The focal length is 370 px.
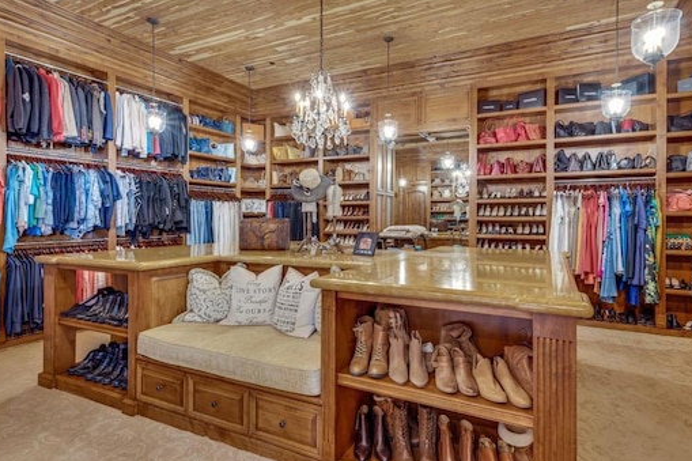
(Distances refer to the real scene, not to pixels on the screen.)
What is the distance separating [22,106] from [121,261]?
252 cm

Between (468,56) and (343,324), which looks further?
(468,56)

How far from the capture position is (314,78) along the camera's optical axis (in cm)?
324

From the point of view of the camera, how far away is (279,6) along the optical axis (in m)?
3.58

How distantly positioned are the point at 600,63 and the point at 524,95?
822mm

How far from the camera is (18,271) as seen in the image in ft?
11.7

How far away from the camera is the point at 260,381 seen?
5.69 ft

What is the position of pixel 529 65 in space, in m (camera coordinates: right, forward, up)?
(2.18, 4.19, 1.95)

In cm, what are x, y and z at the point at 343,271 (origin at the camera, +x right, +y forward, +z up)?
(-1, 180, -19)

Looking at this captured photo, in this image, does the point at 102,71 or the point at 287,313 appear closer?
the point at 287,313

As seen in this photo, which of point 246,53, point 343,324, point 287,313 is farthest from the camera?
point 246,53

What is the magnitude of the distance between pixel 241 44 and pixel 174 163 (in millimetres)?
1863

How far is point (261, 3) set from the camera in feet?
11.6

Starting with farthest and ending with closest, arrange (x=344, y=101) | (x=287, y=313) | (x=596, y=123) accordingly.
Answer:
(x=596, y=123) > (x=344, y=101) > (x=287, y=313)

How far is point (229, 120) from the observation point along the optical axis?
20.1 feet

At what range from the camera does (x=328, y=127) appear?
129 inches

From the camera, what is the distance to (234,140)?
19.8ft

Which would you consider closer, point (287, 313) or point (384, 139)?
point (287, 313)

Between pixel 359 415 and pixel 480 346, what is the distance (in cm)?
63

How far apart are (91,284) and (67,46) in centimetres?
244

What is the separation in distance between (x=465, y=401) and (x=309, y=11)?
373 cm

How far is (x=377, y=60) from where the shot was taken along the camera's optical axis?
4.82 metres

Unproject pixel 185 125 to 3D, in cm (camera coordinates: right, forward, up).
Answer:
(-211, 508, 140)
